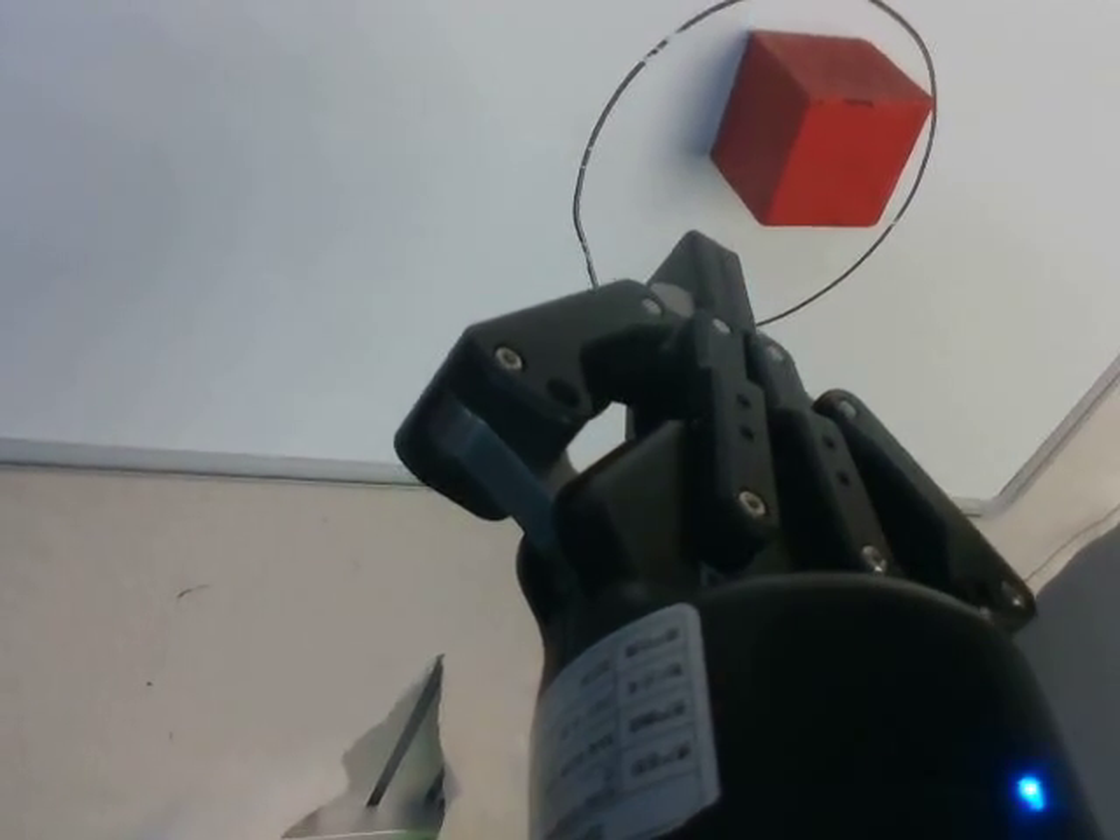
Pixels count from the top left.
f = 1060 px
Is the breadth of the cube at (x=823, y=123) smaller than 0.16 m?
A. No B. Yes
B.
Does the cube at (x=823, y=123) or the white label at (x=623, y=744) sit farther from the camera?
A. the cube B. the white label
A.
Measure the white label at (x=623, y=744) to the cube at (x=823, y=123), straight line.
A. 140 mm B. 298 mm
B.
